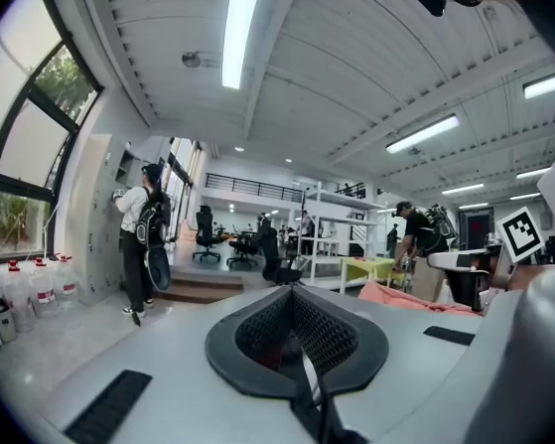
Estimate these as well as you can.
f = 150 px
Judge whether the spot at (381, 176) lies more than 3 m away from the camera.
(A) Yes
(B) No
A
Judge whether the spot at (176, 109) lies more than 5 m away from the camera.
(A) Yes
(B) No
B
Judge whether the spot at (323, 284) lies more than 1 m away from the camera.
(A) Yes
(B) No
A
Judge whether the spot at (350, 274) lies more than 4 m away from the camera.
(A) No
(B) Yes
A
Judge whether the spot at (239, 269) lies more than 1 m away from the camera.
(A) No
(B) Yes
B
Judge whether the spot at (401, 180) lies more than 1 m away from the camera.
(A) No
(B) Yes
B
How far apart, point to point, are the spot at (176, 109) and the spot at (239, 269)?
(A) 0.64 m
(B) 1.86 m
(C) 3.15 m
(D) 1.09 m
C
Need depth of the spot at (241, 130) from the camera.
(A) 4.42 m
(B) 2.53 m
B
